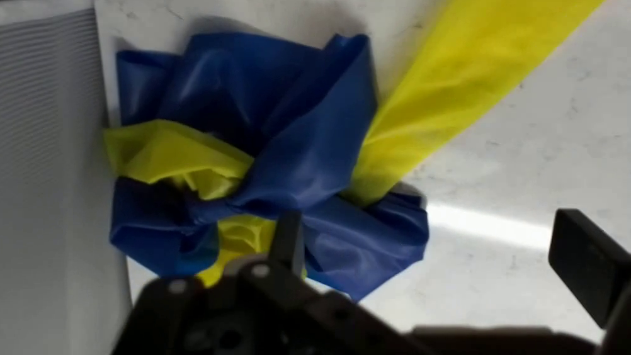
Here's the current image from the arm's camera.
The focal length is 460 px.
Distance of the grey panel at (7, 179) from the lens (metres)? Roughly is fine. Estimated at 0.23 m.
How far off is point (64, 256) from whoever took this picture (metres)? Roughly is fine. It's about 0.30 m away.
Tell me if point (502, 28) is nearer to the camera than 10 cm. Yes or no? no
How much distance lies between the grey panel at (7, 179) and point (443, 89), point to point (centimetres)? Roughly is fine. Around 23 cm, point to point.
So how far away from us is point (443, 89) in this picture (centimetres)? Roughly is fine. Somewhere near 25 cm.
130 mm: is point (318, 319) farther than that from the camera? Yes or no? no
